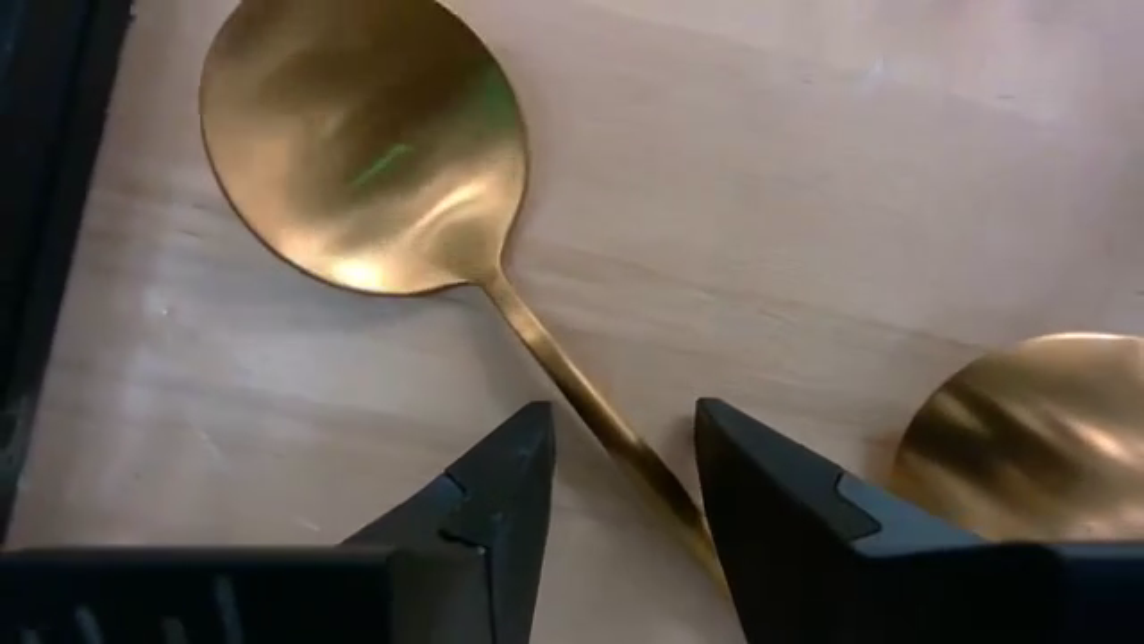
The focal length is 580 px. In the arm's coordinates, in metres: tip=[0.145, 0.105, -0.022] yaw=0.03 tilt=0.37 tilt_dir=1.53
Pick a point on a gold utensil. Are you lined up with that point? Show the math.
Gold utensil: at (1019, 464)
Going straight down, the gripper lands at: (629, 427)
Gap right in the picture ~ 0.064 m
Gap up in the picture ~ -0.005 m
Picture right, in the arm's axes = (cos(yaw), sin(yaw)) = (cos(0.03), sin(0.03)) = (1.000, 0.030)
Picture up, in the arm's axes = (-sin(yaw), cos(yaw)) = (-0.030, 1.000)
Move = gap right * picture right + gap up * picture up = 0.064 * (1.000, 0.030) + (-0.005) * (-0.030, 1.000) = (0.064, -0.003) m
New position = tip + move = (0.145, 0.105) + (0.064, -0.003) = (0.209, 0.102) m
Length of the move = sqrt(0.064**2 + (-0.003)**2) = 0.064 m
Lined up (within 0.02 m)? 0.064 >= 0.02, so no
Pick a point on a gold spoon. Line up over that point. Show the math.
Gold spoon: at (363, 126)
Going straight down, the gripper lands at: (629, 427)
Gap right in the picture ~ -0.044 m
Gap up in the picture ~ 0.050 m
Picture right, in the arm's axes = (cos(yaw), sin(yaw)) = (cos(0.03), sin(0.03)) = (1.000, 0.030)
Picture up, in the arm's axes = (-sin(yaw), cos(yaw)) = (-0.030, 1.000)
Move = gap right * picture right + gap up * picture up = -0.044 * (1.000, 0.030) + 0.050 * (-0.030, 1.000) = (-0.045, 0.049) m
New position = tip + move = (0.145, 0.105) + (-0.045, 0.049) = (0.100, 0.154) m
Length of the move = sqrt((-0.045)**2 + 0.049**2) = 0.067 m
Lined up before moving (within 0.02 m)? 0.067 >= 0.02, so no
